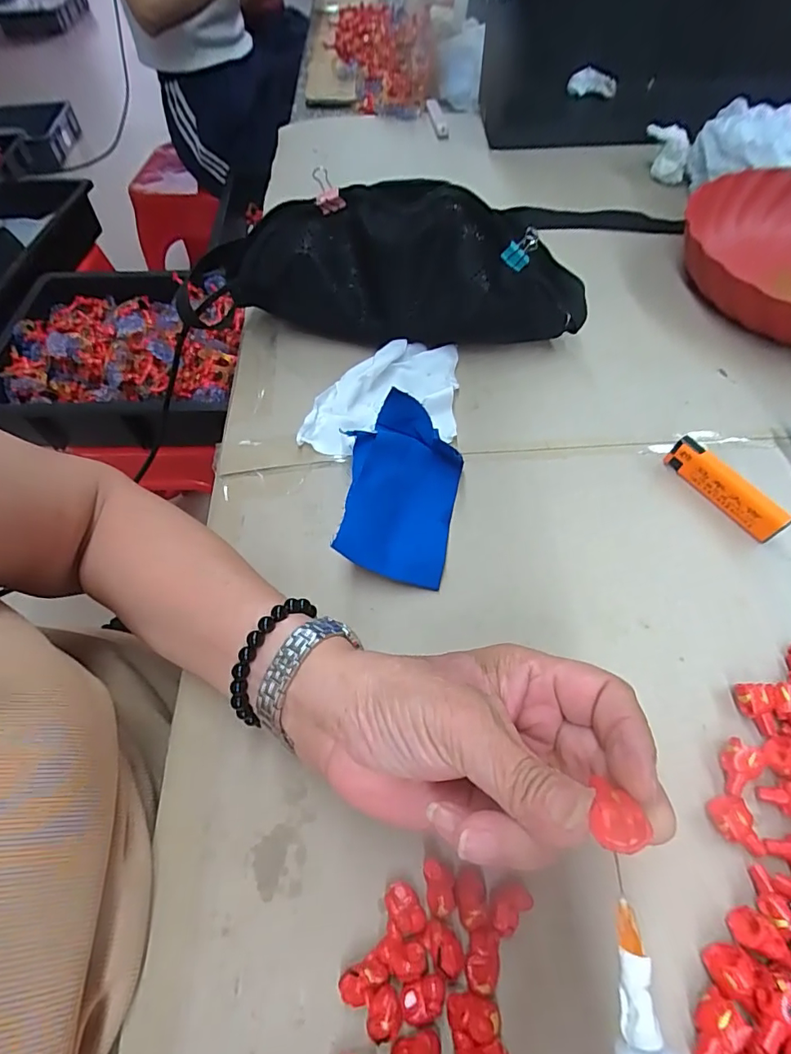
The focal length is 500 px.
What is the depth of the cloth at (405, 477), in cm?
31.6
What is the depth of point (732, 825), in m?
0.23
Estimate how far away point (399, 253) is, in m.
0.36
